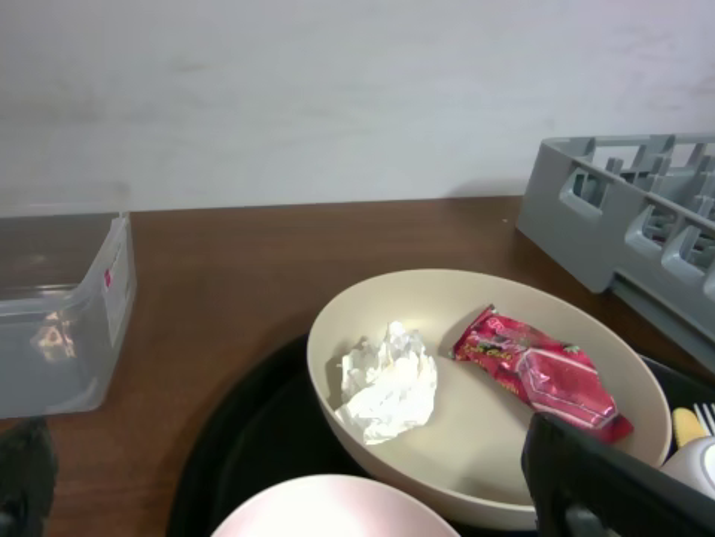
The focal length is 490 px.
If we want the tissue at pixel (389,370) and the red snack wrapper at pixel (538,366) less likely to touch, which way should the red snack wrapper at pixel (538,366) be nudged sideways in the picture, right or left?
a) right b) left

a) right

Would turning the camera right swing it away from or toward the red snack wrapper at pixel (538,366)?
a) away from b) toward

b) toward

